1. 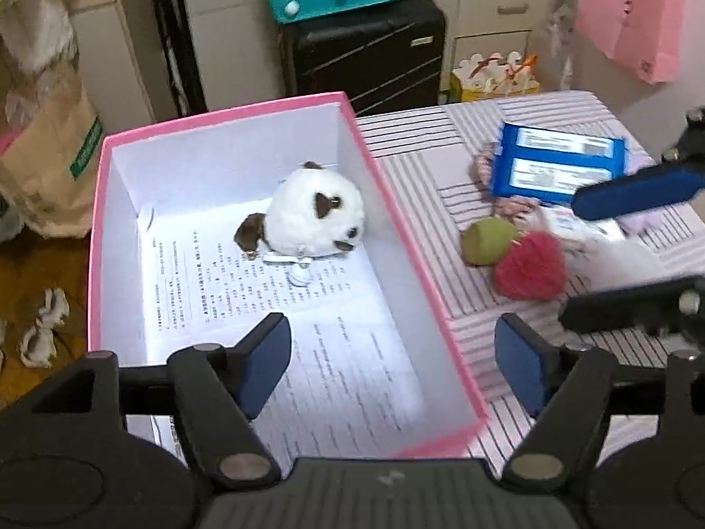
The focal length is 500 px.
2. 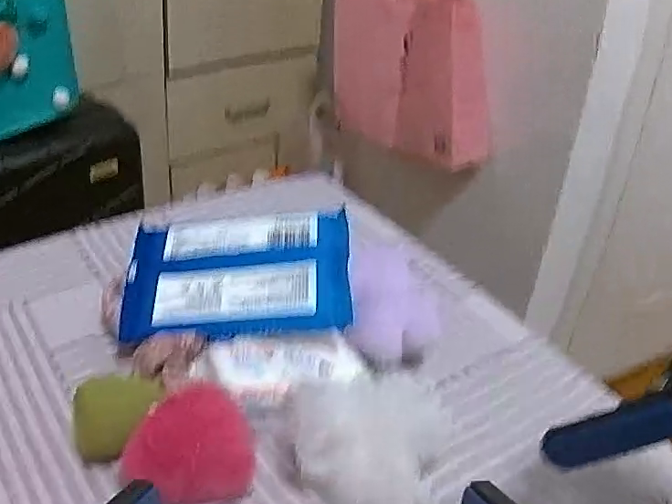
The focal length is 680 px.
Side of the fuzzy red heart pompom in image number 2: left.
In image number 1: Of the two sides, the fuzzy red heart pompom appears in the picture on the right.
